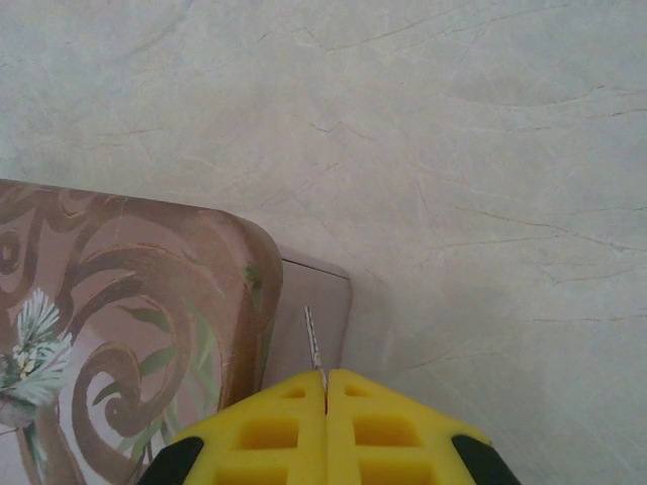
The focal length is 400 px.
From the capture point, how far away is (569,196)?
0.457ft

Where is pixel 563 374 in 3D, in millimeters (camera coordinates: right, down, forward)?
(82, 44, 131)

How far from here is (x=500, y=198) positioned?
147 mm

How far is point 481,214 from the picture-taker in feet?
0.49

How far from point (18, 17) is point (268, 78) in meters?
0.21

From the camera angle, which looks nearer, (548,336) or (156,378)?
(156,378)

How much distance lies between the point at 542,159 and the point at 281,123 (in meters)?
0.11

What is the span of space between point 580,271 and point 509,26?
9.9 centimetres

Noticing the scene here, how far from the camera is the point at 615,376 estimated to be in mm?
126

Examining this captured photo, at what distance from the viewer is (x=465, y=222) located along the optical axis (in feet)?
0.49

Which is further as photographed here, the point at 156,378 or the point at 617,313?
the point at 617,313

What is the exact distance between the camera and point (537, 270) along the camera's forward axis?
5.47 inches

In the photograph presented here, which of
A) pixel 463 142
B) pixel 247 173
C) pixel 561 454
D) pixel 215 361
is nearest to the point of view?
pixel 215 361

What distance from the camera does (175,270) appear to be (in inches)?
3.33

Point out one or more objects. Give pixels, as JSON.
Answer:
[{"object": "key", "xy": [312, 343]}]

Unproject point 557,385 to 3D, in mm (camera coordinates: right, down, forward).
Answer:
(80, 47, 131)

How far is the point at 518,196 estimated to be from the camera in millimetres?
145

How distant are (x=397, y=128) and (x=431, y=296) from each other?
7.0 cm
